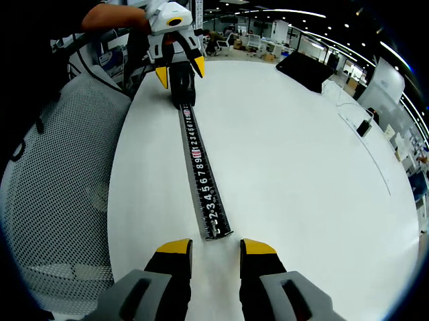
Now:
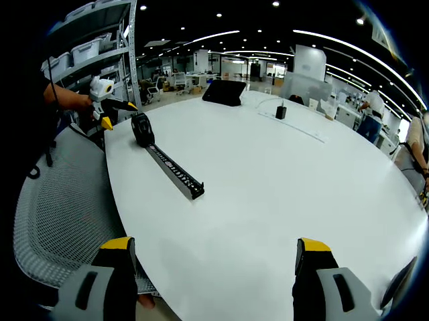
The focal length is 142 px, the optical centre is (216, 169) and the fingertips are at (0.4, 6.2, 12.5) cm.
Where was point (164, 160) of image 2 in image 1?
[193, 143]
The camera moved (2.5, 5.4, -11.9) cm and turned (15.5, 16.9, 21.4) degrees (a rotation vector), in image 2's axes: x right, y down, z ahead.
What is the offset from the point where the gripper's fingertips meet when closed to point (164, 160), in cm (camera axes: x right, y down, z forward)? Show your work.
Same point in image 1: (193, 143)
Lens distortion: small
Corrected for the turn = (193, 143) rotated by (-15.5, -16.9, -21.4) degrees = (146, 200)
Parallax in y = 200 - 160 = 40 px
Pixels from centre = 200 - 169 = 31 px
Depth = (focal length * move down - pixels from centre * move ahead) / parallax = (142 * 5.4 - 31 * (-11.9)) / 40 = (766.8 - (-368.9)) / 40 = 1135.7 / 40 = 28.4 cm
Right of the camera ~ -10.9 cm
Down from the camera ~ -2.0 cm
From the fingertips = (right, down, depth) - fingertips = (-10.9, -2.0, 28.4) - (0.4, 6.2, 12.5) = (-11.3, -8.2, 15.9) cm
Between the fingers? no
